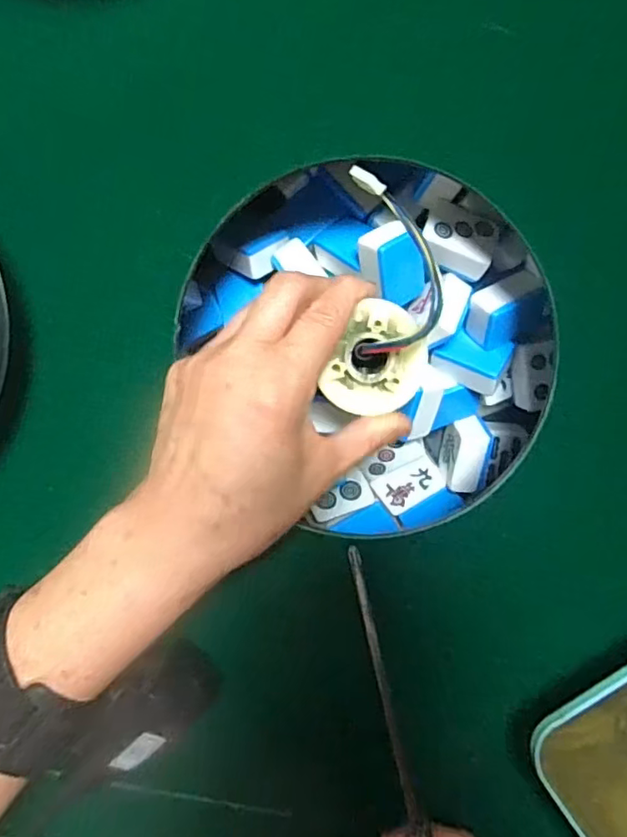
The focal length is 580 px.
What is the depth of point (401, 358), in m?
0.265
